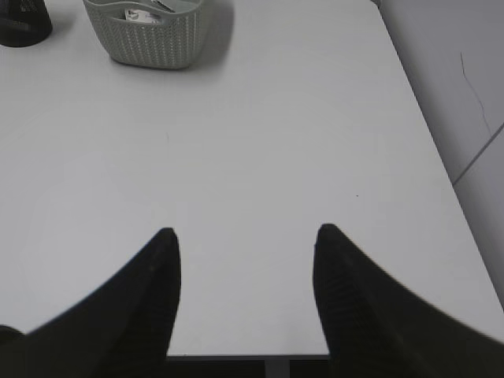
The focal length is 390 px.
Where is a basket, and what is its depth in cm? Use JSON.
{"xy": [170, 43], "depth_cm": 47.7}
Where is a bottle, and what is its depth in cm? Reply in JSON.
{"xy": [25, 21], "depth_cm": 51.4}
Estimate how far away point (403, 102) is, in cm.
51.0
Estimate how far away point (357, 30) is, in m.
0.602
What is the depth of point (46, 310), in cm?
32.2
